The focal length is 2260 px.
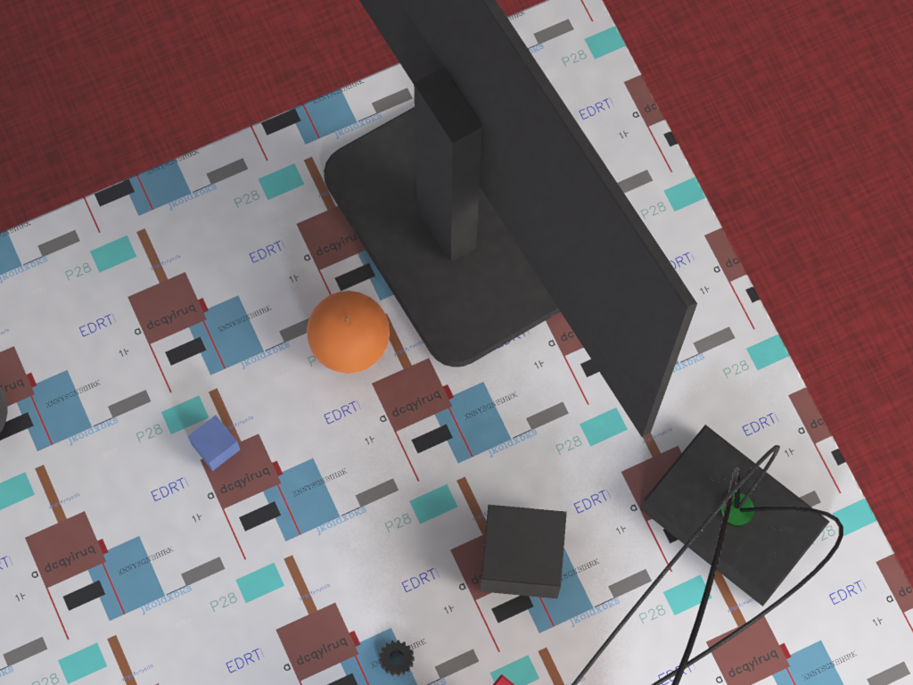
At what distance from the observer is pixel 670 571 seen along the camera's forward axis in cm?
183.4

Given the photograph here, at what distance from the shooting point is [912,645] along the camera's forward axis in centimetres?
181.8

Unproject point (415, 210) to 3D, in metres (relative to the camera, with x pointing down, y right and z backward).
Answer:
(-0.111, -0.034, -1.910)

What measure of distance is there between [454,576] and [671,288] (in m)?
0.499

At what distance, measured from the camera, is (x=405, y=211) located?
191.0 cm

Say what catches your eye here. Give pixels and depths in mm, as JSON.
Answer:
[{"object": "gear", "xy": [390, 652], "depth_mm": 1801}, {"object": "monitor", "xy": [533, 190], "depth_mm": 1607}]

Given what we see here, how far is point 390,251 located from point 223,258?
141 mm

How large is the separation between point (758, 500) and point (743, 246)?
0.878 m

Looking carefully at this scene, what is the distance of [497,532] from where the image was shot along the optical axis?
1786mm

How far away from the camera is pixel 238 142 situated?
193.7cm

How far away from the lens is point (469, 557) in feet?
6.023

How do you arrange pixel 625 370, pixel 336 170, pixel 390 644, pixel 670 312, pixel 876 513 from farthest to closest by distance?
1. pixel 876 513
2. pixel 336 170
3. pixel 390 644
4. pixel 625 370
5. pixel 670 312

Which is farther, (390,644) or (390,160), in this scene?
(390,160)

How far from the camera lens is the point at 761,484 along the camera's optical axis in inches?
71.60

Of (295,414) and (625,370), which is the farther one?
(295,414)

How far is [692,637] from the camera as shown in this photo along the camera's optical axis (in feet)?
4.960

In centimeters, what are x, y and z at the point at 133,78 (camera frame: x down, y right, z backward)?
(-31.6, -38.8, -270.9)

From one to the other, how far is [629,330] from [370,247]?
392mm
